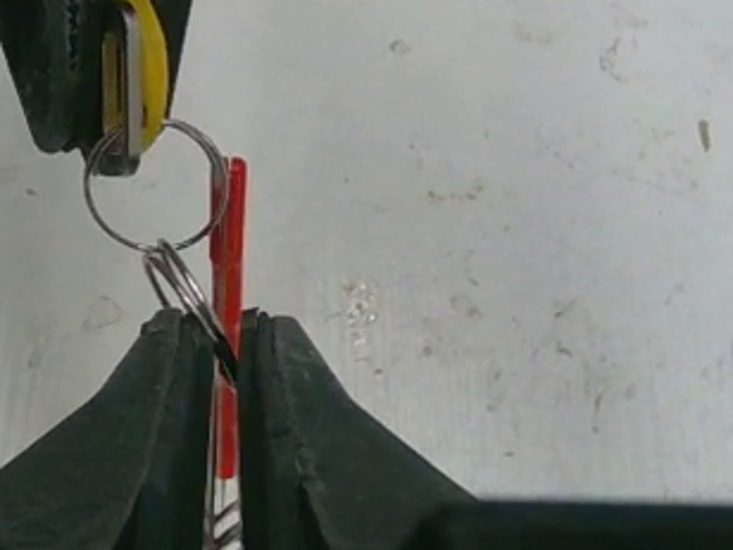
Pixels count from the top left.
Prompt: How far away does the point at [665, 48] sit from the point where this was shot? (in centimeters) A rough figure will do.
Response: The point at [665, 48] sits about 39 cm away.

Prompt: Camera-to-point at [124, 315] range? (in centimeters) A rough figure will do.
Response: 31 cm.

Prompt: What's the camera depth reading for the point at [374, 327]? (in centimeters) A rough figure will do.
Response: Approximately 32 cm.

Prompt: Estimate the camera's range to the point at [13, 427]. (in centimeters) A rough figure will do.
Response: Close to 29 cm.

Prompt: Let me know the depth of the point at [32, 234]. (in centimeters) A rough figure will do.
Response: About 32 cm.

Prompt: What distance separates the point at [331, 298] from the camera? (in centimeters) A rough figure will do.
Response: Maybe 33 cm.

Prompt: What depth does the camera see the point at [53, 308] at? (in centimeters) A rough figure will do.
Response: Roughly 31 cm from the viewpoint.

